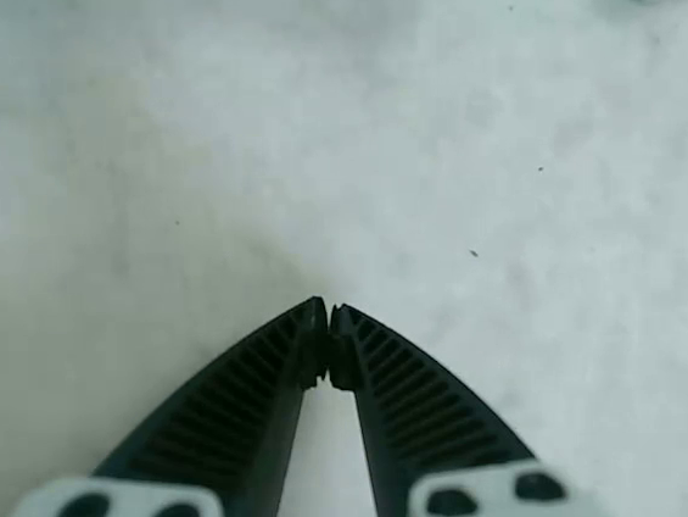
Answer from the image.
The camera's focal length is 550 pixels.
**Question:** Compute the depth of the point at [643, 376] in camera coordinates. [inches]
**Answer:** 5.5 in

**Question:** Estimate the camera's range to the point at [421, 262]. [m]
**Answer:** 0.145 m

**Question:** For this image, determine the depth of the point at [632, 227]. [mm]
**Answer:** 143 mm

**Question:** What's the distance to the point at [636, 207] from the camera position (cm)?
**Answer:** 14.4 cm

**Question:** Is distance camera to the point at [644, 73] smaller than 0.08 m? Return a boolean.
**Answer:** false

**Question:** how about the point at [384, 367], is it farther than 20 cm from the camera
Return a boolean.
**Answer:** false

